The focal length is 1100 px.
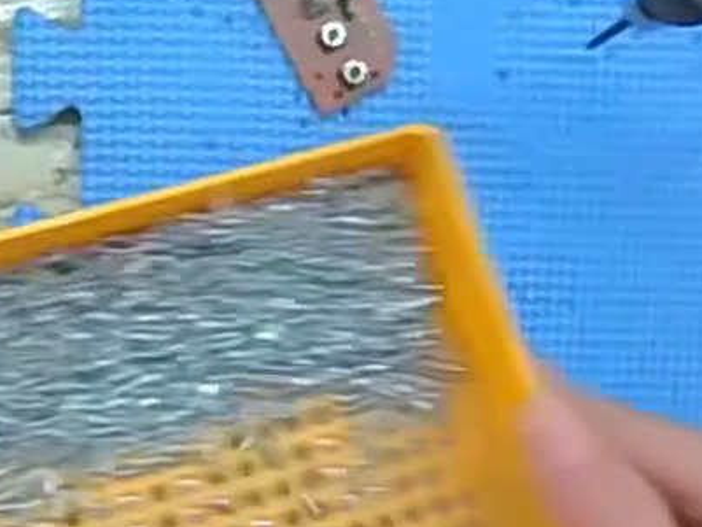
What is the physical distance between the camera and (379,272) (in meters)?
0.267

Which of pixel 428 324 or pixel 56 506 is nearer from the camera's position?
pixel 56 506

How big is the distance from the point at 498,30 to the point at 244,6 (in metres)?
0.074

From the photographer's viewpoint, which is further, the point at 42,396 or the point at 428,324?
the point at 428,324

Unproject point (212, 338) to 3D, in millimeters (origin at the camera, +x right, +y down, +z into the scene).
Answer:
(-32, 17, 254)

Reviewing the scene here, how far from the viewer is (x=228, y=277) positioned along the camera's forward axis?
0.837ft

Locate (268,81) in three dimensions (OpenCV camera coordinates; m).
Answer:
(-0.024, -0.052, 0.319)

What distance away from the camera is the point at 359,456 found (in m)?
0.263

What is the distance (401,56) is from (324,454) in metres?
0.125

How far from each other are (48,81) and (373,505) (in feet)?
0.484

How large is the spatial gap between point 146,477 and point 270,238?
0.205 feet

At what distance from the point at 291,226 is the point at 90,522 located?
0.083 m

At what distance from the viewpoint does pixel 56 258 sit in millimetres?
247

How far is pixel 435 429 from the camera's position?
0.268 meters

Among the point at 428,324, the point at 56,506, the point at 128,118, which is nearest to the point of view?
the point at 56,506

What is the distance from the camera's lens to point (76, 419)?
245mm

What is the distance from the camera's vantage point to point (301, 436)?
26.2 centimetres

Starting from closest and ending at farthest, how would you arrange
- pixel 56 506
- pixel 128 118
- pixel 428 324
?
pixel 56 506
pixel 428 324
pixel 128 118

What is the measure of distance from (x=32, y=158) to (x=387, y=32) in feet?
0.353

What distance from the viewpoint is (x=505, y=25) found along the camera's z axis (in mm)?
337

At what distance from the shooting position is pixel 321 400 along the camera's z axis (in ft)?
0.864

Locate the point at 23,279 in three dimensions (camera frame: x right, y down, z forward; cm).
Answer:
(-7.5, 0.3, 24.4)

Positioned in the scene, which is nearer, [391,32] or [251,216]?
[251,216]
